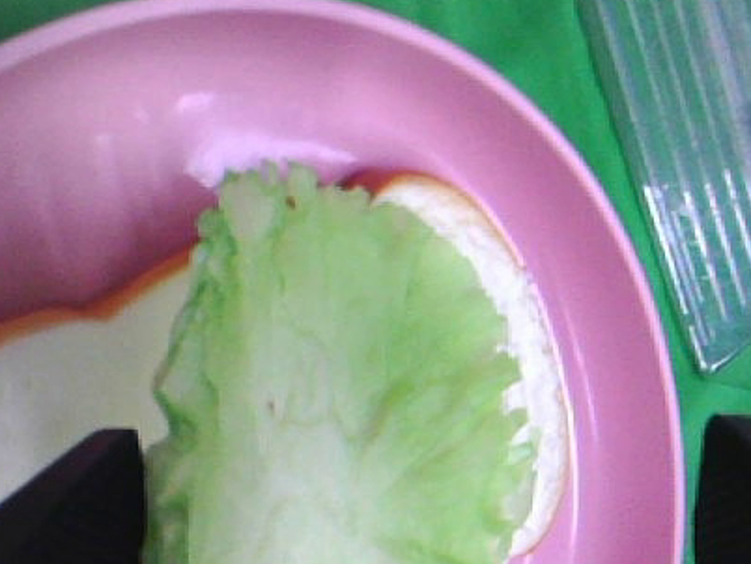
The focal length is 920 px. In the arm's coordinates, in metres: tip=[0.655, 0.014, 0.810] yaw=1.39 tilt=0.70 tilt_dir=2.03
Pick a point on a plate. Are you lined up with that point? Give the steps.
Plate: at (51, 165)
Spot straight below the gripper: (252, 431)
Offset right in the picture ~ -0.029 m
Offset up in the picture ~ 0.047 m
Picture right, in the arm's axes = (cos(yaw), sin(yaw)) = (cos(1.39), sin(1.39)) = (0.180, 0.984)
Picture up, in the arm's axes = (-sin(yaw), cos(yaw)) = (-0.984, 0.180)
Move = offset right * picture right + offset up * picture up = -0.029 * (0.180, 0.984) + 0.047 * (-0.984, 0.180) = (-0.051, -0.020) m
New position = tip + move = (0.655, 0.014) + (-0.051, -0.020) = (0.604, -0.006) m
Distance to move = sqrt((-0.051)**2 + (-0.020)**2) = 0.055 m
Lined up (within 0.02 m)? 0.055 >= 0.02, so no
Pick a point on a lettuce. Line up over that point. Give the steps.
Lettuce: at (337, 471)
Spot straight below the gripper: (252, 431)
Offset right in the picture ~ 0.019 m
Offset up in the picture ~ -0.009 m
Picture right, in the arm's axes = (cos(yaw), sin(yaw)) = (cos(1.39), sin(1.39)) = (0.180, 0.984)
Picture up, in the arm's axes = (-sin(yaw), cos(yaw)) = (-0.984, 0.180)
Move = offset right * picture right + offset up * picture up = 0.019 * (0.180, 0.984) + (-0.009) * (-0.984, 0.180) = (0.012, 0.017) m
New position = tip + move = (0.655, 0.014) + (0.012, 0.017) = (0.667, 0.031) m
Distance to move = sqrt(0.012**2 + 0.017**2) = 0.021 m
Lined up before the move (within 0.02 m)? 0.021 >= 0.02, so no
